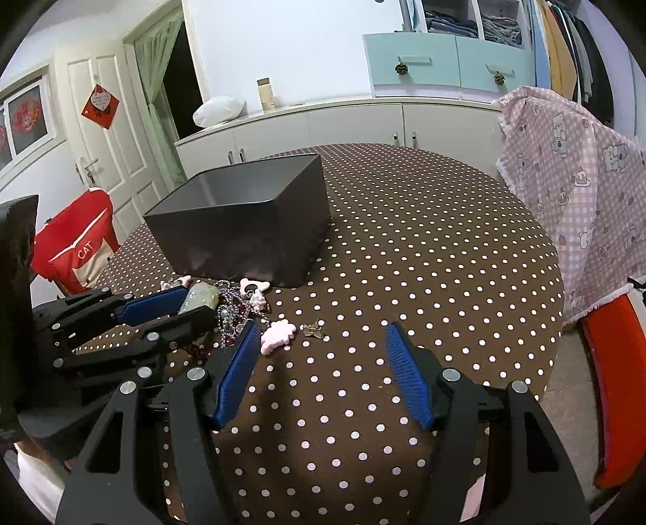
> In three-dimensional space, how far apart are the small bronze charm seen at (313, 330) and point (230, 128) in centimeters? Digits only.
112.9
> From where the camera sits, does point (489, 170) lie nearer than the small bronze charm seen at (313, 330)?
no
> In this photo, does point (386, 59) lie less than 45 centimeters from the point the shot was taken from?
no
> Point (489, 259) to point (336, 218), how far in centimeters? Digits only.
14.4
